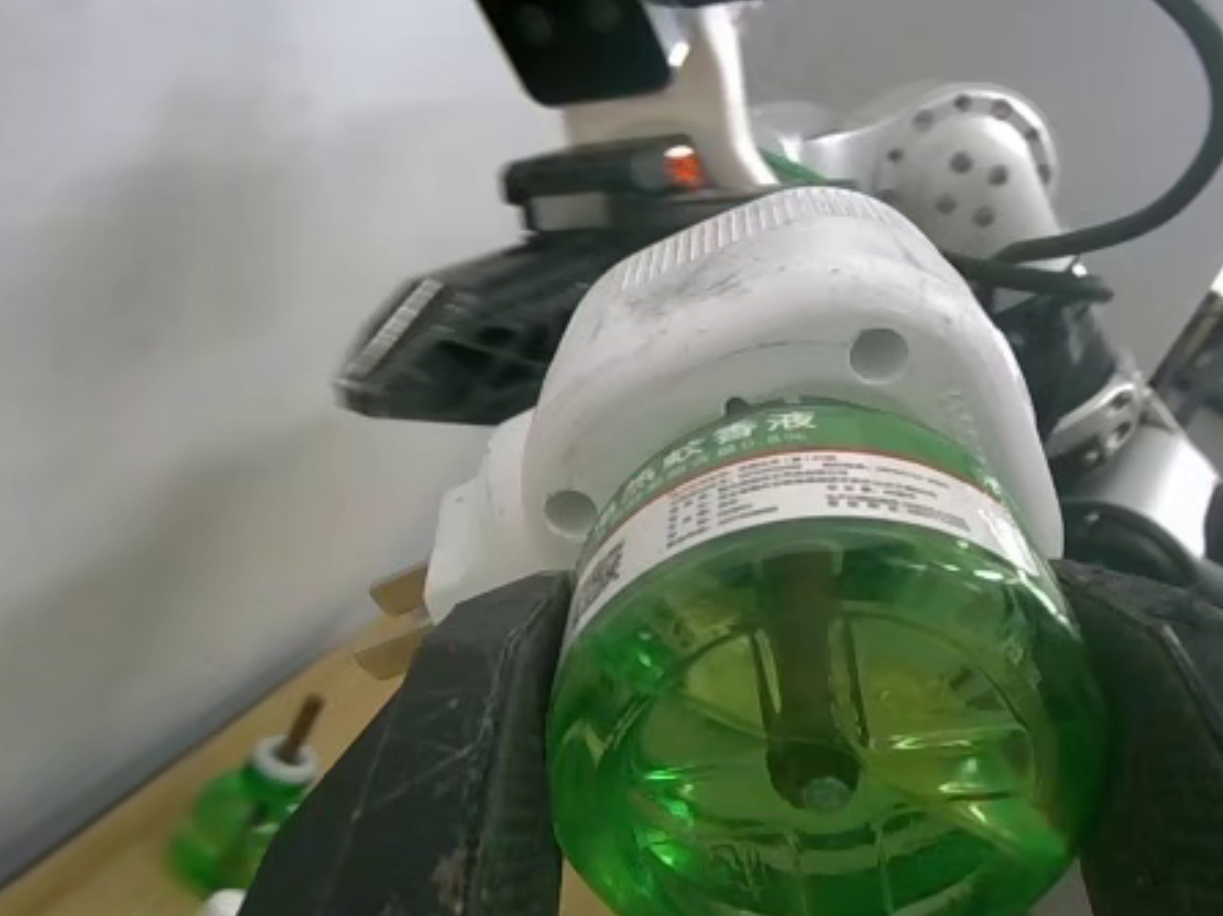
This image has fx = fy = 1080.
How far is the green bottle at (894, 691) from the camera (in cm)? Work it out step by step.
Physical size: about 4.0 cm
Endpoints: (555, 691), (1098, 691)
Size in the image = 1098 - 555 = 543 px
Distance = focal length * physical size / size in the image = 1080 * 4.0 / 543 = 8.0 cm
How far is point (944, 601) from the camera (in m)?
0.076
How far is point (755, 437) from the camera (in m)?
0.090
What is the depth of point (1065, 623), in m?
0.078
